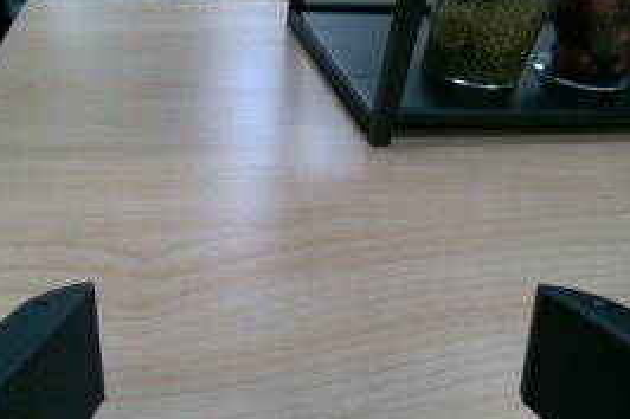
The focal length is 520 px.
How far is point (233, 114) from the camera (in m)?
0.280
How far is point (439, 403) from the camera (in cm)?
14.9
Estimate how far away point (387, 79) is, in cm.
24.0
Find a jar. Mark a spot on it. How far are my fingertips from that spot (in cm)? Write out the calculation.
Where the fingertips would meet: at (309, 311), depth ≈ 11.4 cm
Jar: at (484, 22), depth ≈ 28.6 cm
Ahead = object depth - fingertip depth = 28.6 - 11.4 = 17.2 cm
Right of the fingertips ≈ 11.3 cm
Down from the fingertips ≈ -15.0 cm
Distance = √(ahead² + right² + down²) = √(17.2² + 11.3² + (-15.0)²) = 25.5 cm
